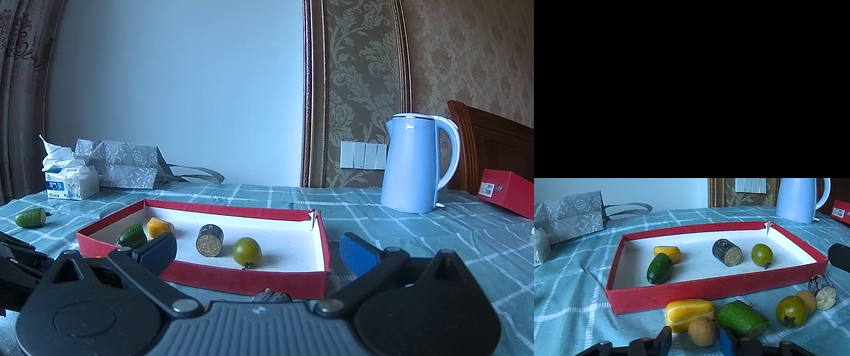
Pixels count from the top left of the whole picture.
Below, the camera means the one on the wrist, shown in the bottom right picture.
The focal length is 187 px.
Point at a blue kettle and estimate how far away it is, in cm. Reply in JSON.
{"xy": [799, 192], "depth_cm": 50.8}
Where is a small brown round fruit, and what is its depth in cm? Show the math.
Position in the image: (702, 331)
Edge pixels: (702, 317), (702, 347)
Span in the image = 347 - 317 = 30 px
Real span ≈ 2.6 cm
Depth = focal length * real span / span in the image = 187 * 2.6 / 30 = 16.2 cm
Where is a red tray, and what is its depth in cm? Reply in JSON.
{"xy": [722, 287], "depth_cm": 20.7}
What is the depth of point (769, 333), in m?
0.174
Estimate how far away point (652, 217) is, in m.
0.549
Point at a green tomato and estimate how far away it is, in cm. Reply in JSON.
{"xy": [791, 310], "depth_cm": 16.5}
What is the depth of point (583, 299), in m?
0.218
